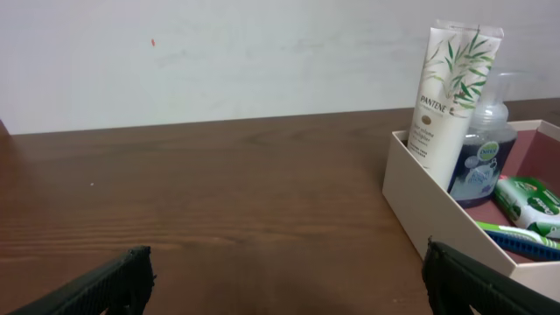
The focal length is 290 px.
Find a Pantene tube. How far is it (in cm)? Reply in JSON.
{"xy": [464, 44], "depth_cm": 23.5}
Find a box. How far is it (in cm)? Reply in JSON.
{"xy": [432, 217], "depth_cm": 25.9}
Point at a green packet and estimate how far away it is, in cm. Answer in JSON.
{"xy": [529, 204], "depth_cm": 30.2}
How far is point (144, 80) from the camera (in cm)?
55.8
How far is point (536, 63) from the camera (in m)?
0.589
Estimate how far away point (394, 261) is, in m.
0.290
